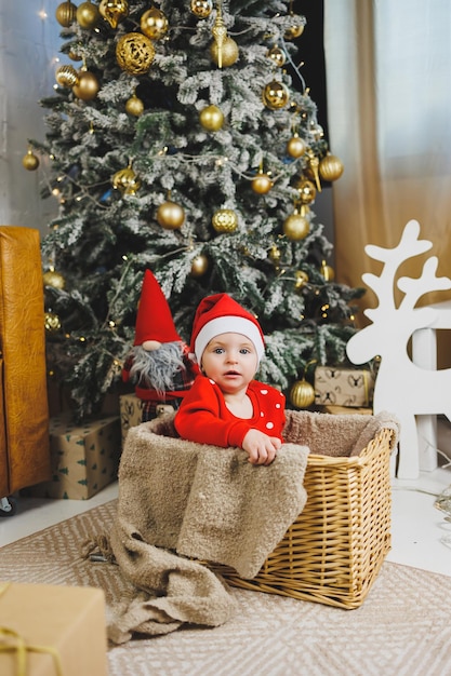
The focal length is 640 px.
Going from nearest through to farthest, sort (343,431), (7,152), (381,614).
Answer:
(381,614), (343,431), (7,152)

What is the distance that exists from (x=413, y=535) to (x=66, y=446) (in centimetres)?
95

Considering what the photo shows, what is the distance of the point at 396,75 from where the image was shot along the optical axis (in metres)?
2.30

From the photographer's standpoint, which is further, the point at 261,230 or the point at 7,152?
the point at 7,152

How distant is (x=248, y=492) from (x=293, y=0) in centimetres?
190

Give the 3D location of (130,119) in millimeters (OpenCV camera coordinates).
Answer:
(-288, -664, 1950)

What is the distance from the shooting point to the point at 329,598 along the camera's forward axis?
1.16 m

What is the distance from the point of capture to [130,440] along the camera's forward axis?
128cm

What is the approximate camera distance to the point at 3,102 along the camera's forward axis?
2.45 metres

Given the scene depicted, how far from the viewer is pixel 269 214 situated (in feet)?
7.15

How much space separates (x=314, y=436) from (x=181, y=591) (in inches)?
19.8

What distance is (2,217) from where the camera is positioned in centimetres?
247

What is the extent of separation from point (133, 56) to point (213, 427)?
116 cm

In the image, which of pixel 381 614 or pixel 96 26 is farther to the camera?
pixel 96 26

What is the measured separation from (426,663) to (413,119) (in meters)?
1.87

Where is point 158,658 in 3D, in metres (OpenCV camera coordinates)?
(-0.10, 0.50, 1.01)

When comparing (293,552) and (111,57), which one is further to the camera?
(111,57)

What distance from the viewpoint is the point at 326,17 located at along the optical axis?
7.87 feet

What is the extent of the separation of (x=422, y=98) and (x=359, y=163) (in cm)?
30

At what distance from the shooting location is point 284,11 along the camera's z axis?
6.79ft

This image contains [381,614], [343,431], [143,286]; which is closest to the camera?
[381,614]

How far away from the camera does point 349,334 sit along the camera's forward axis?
200 cm

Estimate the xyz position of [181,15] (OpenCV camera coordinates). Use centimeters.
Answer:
(-13, -96, 192)
